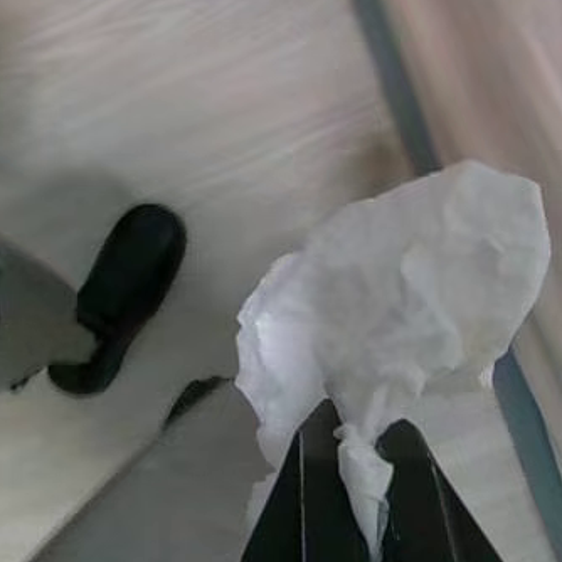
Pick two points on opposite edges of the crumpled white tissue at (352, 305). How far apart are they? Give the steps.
True size ≈ 3.8 cm
Endpoints: (280, 259), (477, 386)
Size in pixels = √((477 − 280)² + (386 − 259)²) = 234 px
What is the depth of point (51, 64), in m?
0.627
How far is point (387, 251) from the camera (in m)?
0.099
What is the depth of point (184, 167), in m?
0.619
